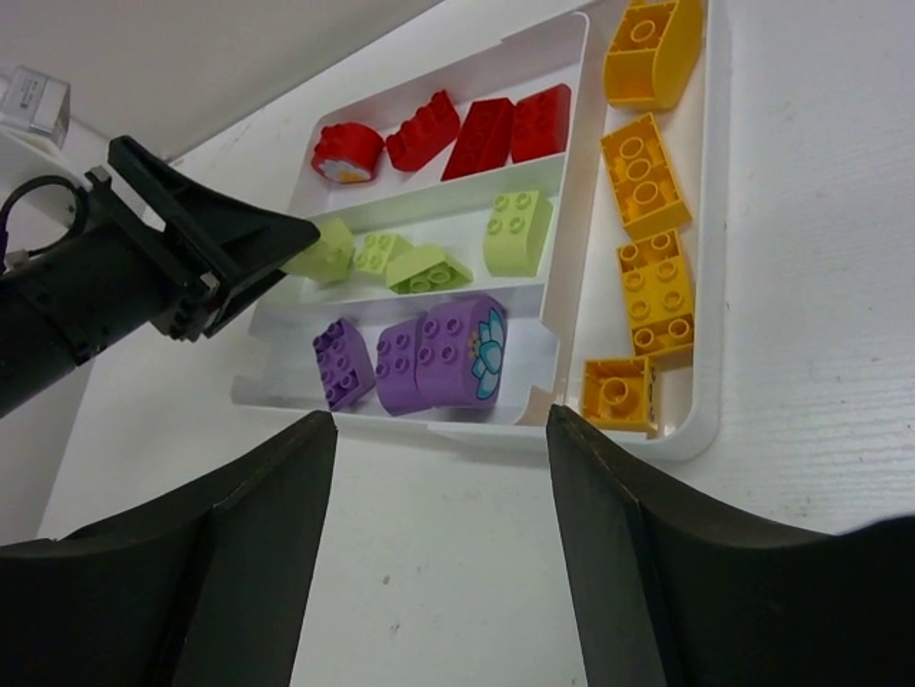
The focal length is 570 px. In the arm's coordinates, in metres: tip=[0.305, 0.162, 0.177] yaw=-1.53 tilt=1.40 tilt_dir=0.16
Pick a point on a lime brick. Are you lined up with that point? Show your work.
Lime brick: pixel (519, 222)
Spot straight below the gripper: (644, 516)
Offset right in the picture ≈ -0.034 m
Offset up in the picture ≈ 0.167 m
Picture right, in the arm's axes = (cos(yaw), sin(yaw)) = (cos(-1.53), sin(-1.53)) = (0.041, -0.999)
Picture up, in the arm's axes = (-sin(yaw), cos(yaw)) = (0.999, 0.041)
Move = offset right × picture right + offset up × picture up = -0.034 × (0.041, -0.999) + 0.167 × (0.999, 0.041) = (0.165, 0.041) m
New position = tip + move = (0.305, 0.162) + (0.165, 0.041) = (0.470, 0.203) m
Distance to move = √(0.165² + 0.041²) = 0.170 m
Lined up (within 0.02 m)? 0.170 ≥ 0.02, so no
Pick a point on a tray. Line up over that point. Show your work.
Tray: pixel (554, 332)
Spot straight below the gripper: (644, 516)
Offset right in the picture ≈ -0.022 m
Offset up in the picture ≈ 0.091 m
Picture right, in the arm's axes = (cos(yaw), sin(yaw)) = (cos(-1.53), sin(-1.53)) = (0.041, -0.999)
Picture up, in the arm's axes = (-sin(yaw), cos(yaw)) = (0.999, 0.041)
Move = offset right × picture right + offset up × picture up = -0.022 × (0.041, -0.999) + 0.091 × (0.999, 0.041) = (0.090, 0.026) m
New position = tip + move = (0.305, 0.162) + (0.090, 0.026) = (0.395, 0.188) m
Distance to move = √(0.090² + 0.026²) = 0.094 m
Already lined up (within 0.02 m)? 0.094 ≥ 0.02, so no
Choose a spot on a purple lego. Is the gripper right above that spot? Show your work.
Purple lego: pixel (345, 364)
Spot straight below the gripper: (644, 516)
Offset right in the picture ≈ -0.172 m
Offset up in the picture ≈ 0.115 m
Picture right, in the arm's axes = (cos(yaw), sin(yaw)) = (cos(-1.53), sin(-1.53)) = (0.041, -0.999)
Picture up, in the arm's axes = (-sin(yaw), cos(yaw)) = (0.999, 0.041)
Move = offset right × picture right + offset up × picture up = -0.172 × (0.041, -0.999) + 0.115 × (0.999, 0.041) = (0.108, 0.177) m
New position = tip + move = (0.305, 0.162) + (0.108, 0.177) = (0.413, 0.339) m
Distance to move = √(0.108² + 0.177²) = 0.207 m
Lined up (within 0.02 m)? 0.207 ≥ 0.02, so no
